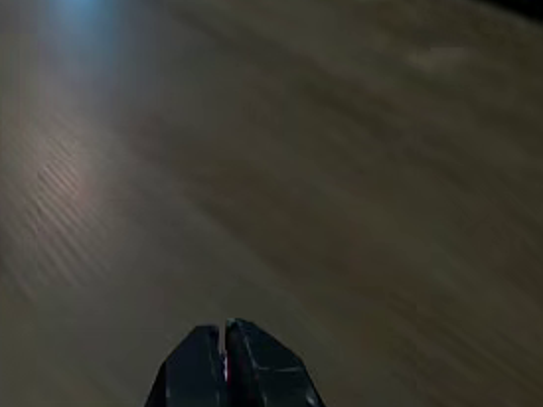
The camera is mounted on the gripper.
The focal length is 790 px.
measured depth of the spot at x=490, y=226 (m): 0.31
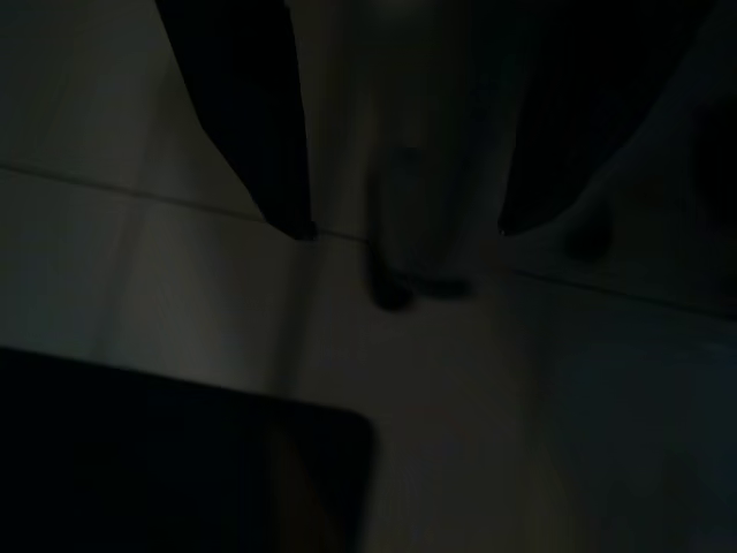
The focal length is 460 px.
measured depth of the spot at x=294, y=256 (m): 0.65
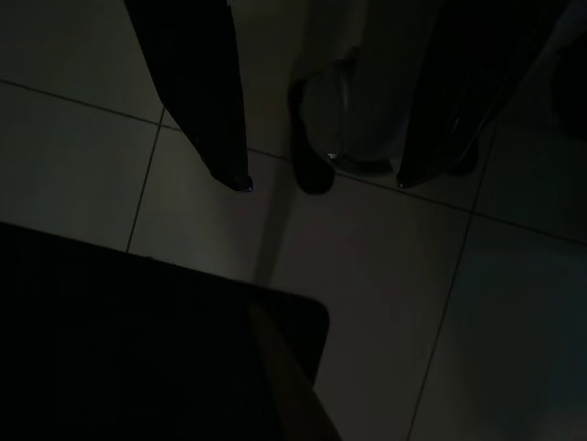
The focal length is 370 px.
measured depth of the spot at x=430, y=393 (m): 0.72
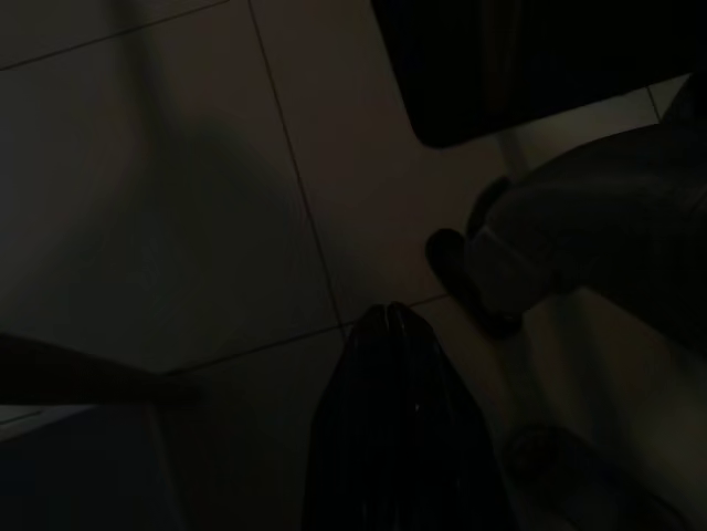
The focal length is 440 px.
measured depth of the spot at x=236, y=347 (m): 0.72
